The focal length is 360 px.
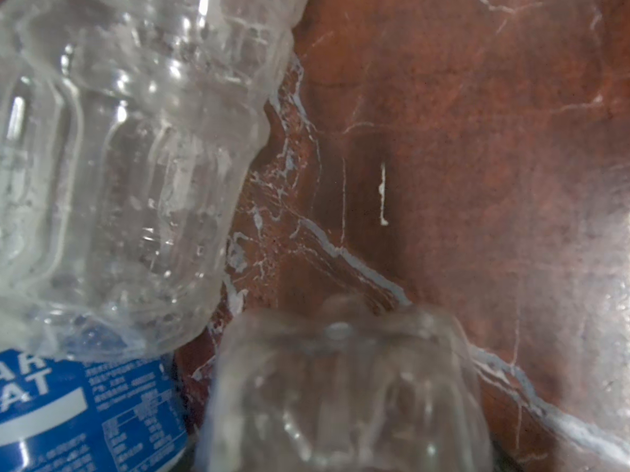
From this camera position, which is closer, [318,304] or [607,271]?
[607,271]

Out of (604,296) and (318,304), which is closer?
(604,296)

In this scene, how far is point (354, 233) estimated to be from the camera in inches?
4.34

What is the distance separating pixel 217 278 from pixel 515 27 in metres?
0.101

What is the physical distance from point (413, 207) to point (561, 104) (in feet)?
0.142

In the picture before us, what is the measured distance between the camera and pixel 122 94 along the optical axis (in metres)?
0.077

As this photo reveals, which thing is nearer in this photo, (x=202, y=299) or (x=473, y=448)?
(x=473, y=448)

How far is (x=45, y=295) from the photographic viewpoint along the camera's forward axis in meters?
0.081

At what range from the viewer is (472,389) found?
0.309ft

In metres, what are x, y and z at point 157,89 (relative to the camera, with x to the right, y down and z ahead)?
(-0.033, -0.029, 0.080)

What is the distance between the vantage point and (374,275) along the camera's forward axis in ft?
0.354

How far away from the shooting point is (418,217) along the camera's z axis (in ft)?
0.332

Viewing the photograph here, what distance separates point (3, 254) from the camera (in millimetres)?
81

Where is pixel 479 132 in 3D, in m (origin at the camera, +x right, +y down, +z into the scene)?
(0.044, -0.026, 0.093)

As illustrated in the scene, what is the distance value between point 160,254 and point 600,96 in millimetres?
111

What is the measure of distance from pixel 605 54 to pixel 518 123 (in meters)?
0.023

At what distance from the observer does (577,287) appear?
0.276 feet

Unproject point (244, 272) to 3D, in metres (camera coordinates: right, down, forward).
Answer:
(-0.025, 0.012, 0.130)

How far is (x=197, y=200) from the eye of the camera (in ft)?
0.298

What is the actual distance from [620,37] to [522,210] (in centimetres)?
4.3

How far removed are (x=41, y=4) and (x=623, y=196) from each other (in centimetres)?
12.9
